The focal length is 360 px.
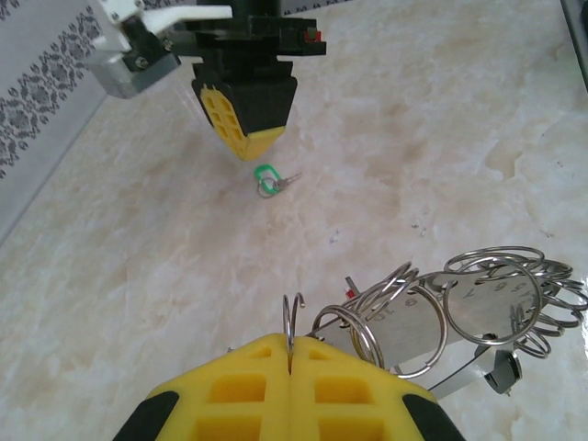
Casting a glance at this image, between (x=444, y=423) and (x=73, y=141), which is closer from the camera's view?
(x=444, y=423)

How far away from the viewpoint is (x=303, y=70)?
50.4 cm

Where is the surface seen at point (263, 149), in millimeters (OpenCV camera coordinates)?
(-19, -57, 277)

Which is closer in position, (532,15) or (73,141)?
(532,15)

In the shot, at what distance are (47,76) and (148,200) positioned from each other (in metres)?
0.360

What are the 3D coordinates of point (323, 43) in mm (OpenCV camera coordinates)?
(24, -119, 237)

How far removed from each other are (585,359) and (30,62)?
2.598 ft

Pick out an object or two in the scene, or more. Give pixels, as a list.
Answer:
- keyring [432,312]

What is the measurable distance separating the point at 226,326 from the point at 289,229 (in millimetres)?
109

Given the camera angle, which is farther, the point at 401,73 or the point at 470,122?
the point at 401,73

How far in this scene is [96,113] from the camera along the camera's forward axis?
646 mm

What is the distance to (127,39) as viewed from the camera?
18.5cm

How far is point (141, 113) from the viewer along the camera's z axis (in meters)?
0.592

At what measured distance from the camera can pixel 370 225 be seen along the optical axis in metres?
0.329

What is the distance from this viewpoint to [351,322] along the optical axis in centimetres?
11.0

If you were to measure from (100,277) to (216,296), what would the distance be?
0.529 feet

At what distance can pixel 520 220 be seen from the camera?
0.285m

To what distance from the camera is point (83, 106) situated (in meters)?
0.669
